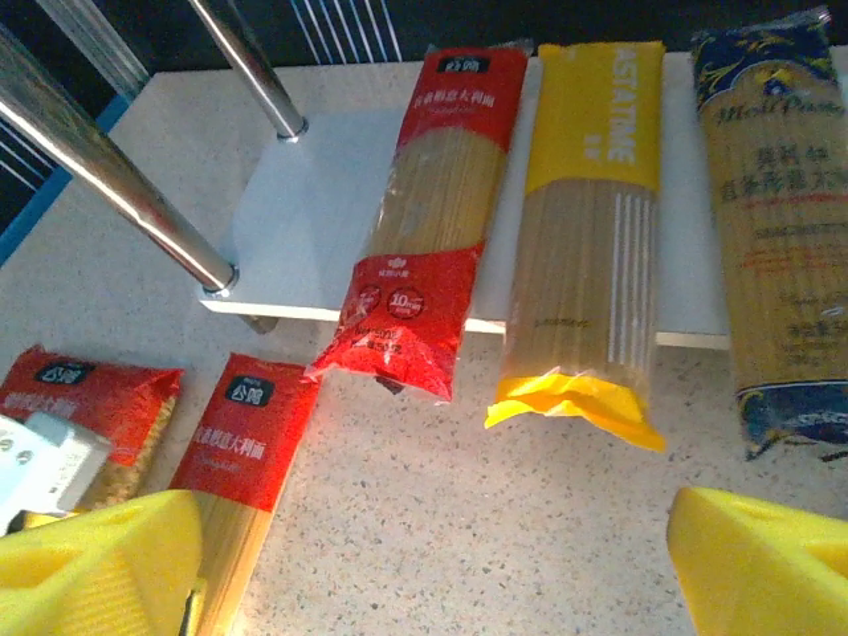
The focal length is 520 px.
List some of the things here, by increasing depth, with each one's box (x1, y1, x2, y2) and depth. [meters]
yellow pasta package: [486, 42, 664, 450], 0.259 m
red spaghetti package: [307, 46, 527, 400], 0.289 m
red spaghetti package: [171, 354, 319, 636], 0.349 m
red spaghetti package: [0, 346, 183, 509], 0.385 m
white shelf: [200, 53, 727, 348], 0.401 m

